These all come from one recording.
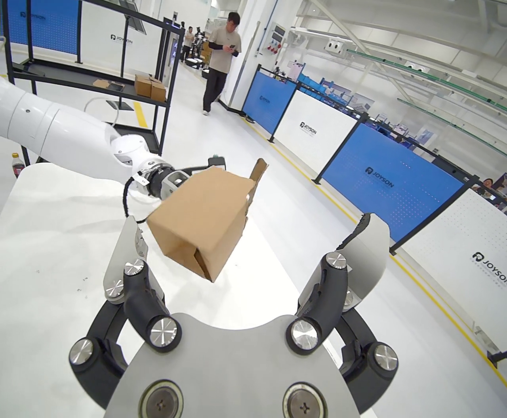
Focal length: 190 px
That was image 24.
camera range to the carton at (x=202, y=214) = 0.6 feet
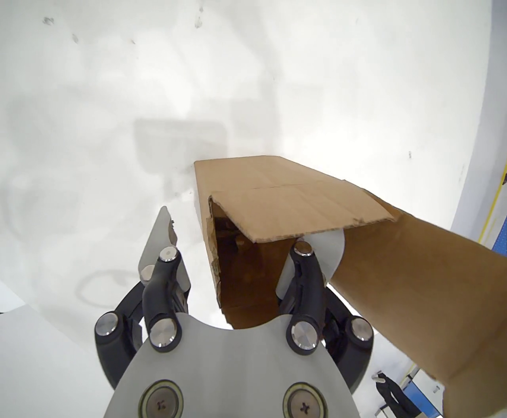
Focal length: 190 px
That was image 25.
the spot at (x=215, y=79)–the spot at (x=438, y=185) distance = 1.1 feet
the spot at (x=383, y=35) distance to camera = 0.5 feet
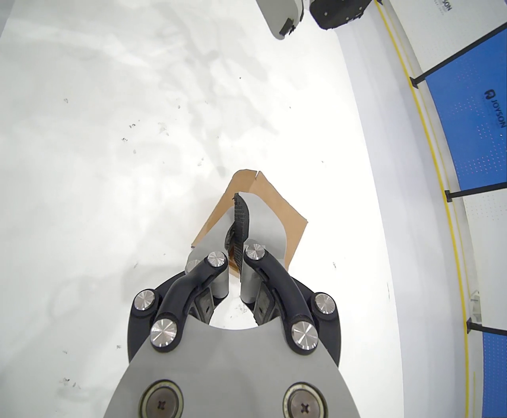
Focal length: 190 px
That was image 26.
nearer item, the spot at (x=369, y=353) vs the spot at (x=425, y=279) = the spot at (x=369, y=353)
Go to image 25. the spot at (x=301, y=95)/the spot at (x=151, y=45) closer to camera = the spot at (x=151, y=45)
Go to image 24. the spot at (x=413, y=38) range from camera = 10.6 feet
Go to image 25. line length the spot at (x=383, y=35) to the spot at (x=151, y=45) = 0.6 feet
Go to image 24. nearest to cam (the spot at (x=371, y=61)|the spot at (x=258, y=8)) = the spot at (x=258, y=8)
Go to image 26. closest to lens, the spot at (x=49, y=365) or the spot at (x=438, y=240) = the spot at (x=49, y=365)
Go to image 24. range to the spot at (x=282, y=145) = 11.1 feet
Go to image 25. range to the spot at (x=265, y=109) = 0.5 feet
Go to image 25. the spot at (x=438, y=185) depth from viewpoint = 0.9 feet
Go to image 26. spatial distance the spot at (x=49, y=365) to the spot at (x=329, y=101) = 1.8 feet
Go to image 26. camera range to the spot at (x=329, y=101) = 1.2 feet
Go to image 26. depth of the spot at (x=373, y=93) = 5.4 feet
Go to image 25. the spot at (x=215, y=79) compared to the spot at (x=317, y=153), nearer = the spot at (x=215, y=79)
